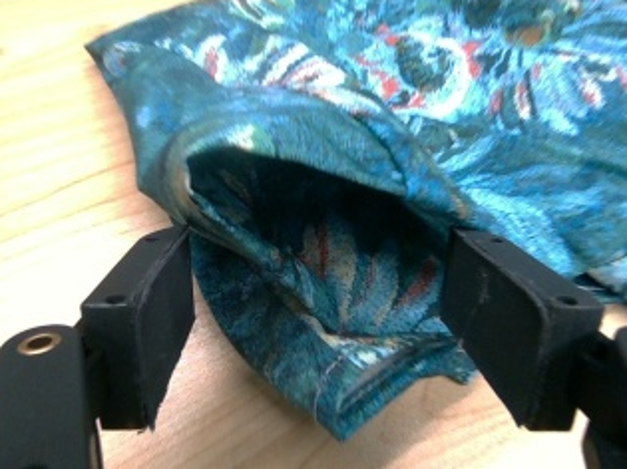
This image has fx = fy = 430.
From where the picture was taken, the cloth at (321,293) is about 12.1 cm away.
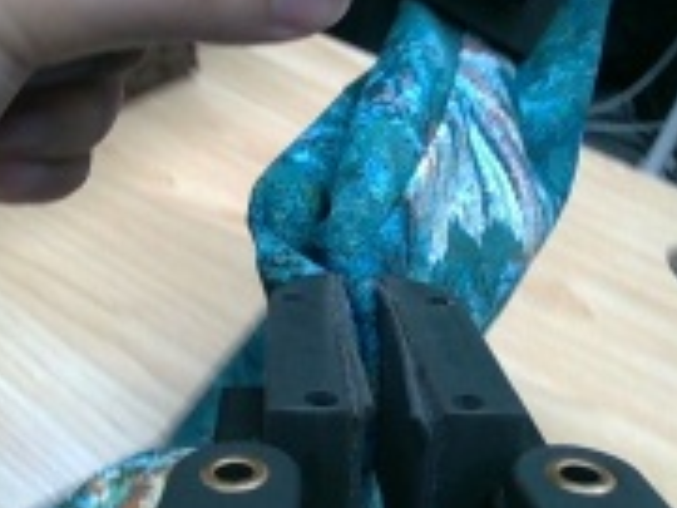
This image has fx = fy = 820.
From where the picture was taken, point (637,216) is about 49.5 cm away.
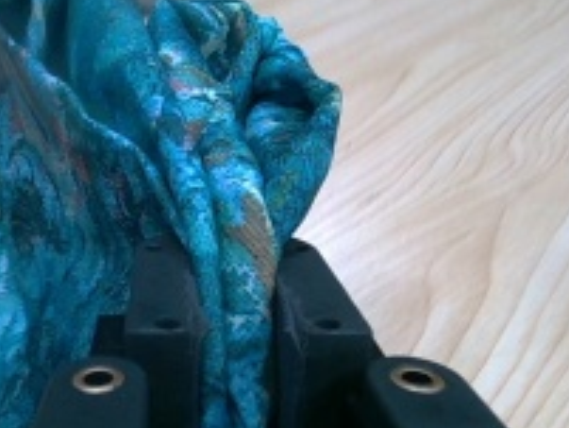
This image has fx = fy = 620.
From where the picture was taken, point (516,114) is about 35.0 cm away.
